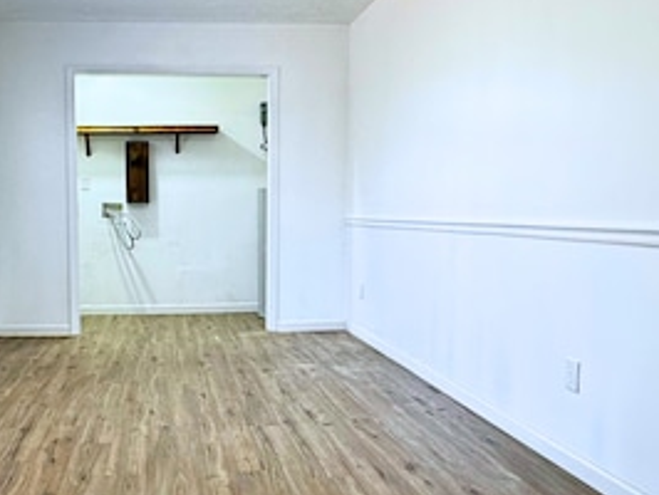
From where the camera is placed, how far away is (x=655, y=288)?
216 centimetres

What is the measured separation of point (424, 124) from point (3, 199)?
3.10 metres

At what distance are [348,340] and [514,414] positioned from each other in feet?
6.89

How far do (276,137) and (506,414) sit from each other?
2839 millimetres

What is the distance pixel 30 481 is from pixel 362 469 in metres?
1.22

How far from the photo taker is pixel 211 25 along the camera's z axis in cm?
476

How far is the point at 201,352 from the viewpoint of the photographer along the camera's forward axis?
14.3 ft

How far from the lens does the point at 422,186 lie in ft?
12.5

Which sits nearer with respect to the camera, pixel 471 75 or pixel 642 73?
pixel 642 73

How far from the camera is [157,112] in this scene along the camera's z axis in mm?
6061

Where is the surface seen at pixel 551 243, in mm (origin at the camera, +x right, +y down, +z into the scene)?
(793, -10, 2651)

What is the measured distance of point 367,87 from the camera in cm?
468

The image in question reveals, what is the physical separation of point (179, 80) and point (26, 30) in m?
1.88

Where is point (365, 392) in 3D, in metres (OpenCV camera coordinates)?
(0.14, 0.78, 3.47)

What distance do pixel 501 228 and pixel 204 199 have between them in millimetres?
3881

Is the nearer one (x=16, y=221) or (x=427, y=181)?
(x=427, y=181)

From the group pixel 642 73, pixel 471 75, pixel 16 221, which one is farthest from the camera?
pixel 16 221

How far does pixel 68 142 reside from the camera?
4.52 m

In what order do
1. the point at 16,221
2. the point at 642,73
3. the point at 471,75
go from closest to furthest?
the point at 642,73 < the point at 471,75 < the point at 16,221

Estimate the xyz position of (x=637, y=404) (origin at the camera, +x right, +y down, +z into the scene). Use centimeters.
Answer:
(91, 50, 222)

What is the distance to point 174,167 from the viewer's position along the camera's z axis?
6.16 m

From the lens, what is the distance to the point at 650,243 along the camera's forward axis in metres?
2.18
